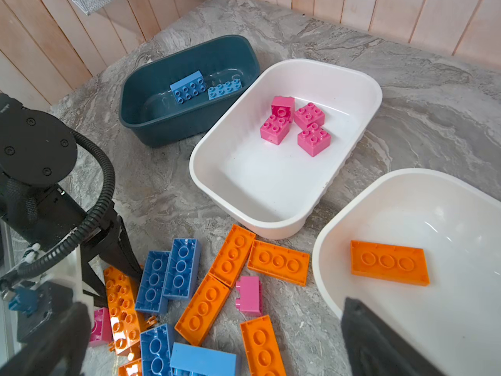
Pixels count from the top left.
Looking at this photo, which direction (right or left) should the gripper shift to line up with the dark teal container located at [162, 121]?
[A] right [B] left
[B]
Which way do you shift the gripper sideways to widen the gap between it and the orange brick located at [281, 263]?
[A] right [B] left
[B]
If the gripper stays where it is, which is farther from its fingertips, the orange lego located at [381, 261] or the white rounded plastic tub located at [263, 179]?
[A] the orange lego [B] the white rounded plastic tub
[B]
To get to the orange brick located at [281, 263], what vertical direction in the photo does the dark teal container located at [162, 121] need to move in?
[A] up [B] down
[B]
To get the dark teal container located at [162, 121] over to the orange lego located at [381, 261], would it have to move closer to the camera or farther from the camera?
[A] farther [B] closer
[B]
